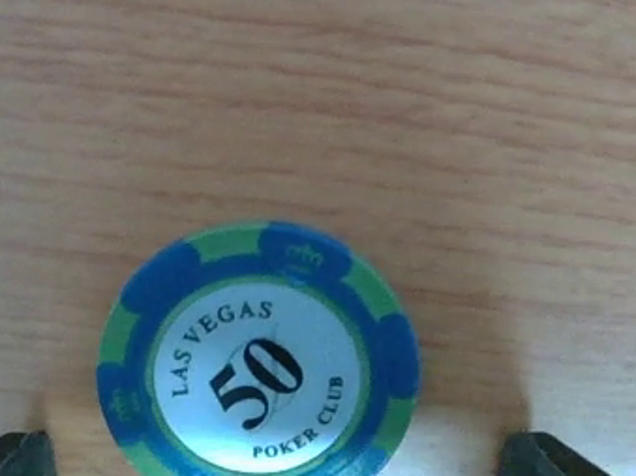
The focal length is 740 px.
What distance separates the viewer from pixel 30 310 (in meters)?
0.090

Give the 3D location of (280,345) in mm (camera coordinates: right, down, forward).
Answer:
(-5, 13, 89)

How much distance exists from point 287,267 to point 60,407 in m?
0.036

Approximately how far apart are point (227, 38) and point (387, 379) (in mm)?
45

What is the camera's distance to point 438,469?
99 mm

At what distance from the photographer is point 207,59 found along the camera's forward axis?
0.274ft

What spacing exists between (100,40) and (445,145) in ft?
0.138

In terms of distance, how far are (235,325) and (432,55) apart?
0.129ft

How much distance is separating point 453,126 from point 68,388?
0.058m

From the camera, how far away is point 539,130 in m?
0.088

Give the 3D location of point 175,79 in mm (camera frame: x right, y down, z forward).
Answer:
(-17, -18, 84)

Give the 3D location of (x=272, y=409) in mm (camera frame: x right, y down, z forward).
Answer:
(-6, 21, 91)

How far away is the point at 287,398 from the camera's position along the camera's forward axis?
9.0 centimetres

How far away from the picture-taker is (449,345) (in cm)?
9.4

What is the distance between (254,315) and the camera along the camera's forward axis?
88mm

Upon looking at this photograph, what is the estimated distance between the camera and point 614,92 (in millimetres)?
87

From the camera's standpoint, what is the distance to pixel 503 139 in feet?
0.288

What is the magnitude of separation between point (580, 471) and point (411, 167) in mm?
38
